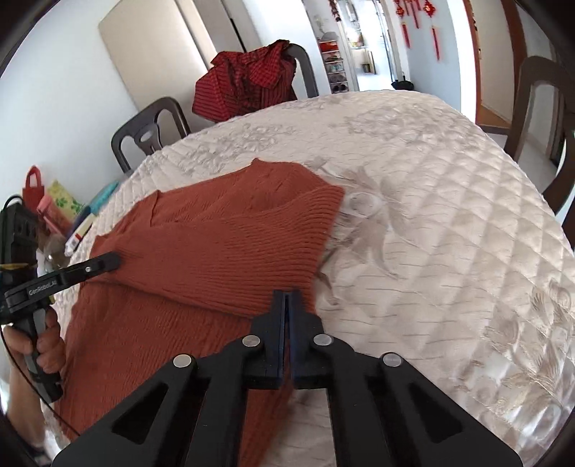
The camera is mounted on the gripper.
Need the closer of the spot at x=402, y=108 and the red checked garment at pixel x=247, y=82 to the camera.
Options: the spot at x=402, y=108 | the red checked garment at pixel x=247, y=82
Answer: the spot at x=402, y=108
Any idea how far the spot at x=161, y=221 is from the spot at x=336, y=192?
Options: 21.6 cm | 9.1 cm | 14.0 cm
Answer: 21.6 cm
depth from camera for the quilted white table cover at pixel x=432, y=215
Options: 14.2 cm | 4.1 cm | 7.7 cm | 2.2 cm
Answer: 14.2 cm
